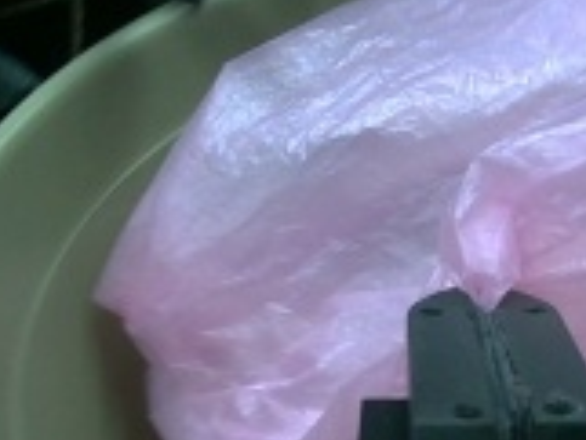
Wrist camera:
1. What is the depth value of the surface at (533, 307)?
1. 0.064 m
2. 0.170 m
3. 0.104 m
3. 0.104 m
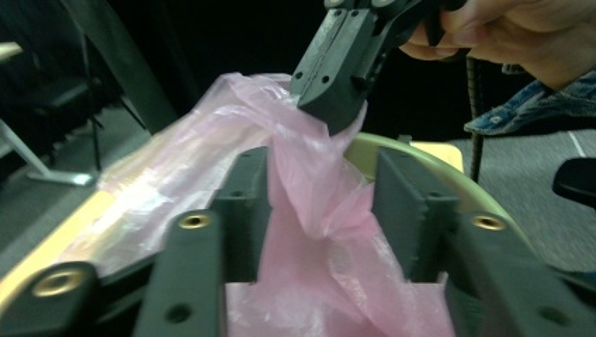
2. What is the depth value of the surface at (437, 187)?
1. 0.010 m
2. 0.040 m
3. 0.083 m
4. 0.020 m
3. 0.083 m
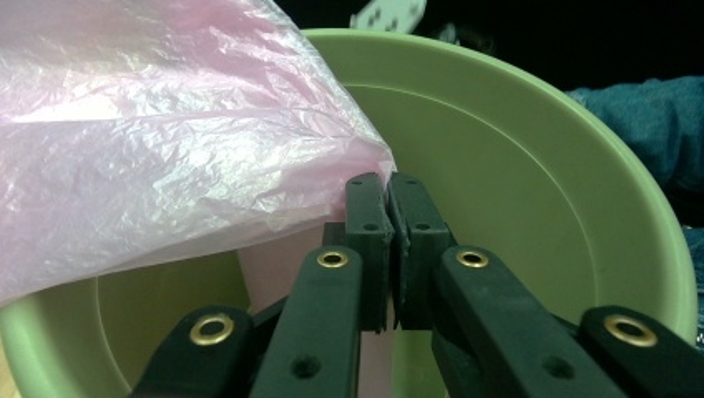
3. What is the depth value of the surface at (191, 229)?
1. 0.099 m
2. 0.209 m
1. 0.099 m
